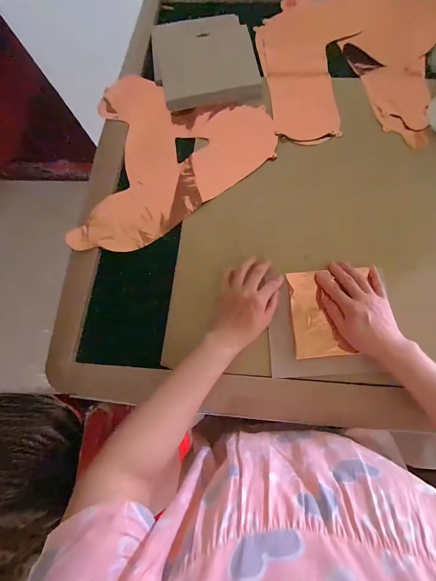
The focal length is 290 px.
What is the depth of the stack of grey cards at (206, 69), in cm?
59.2
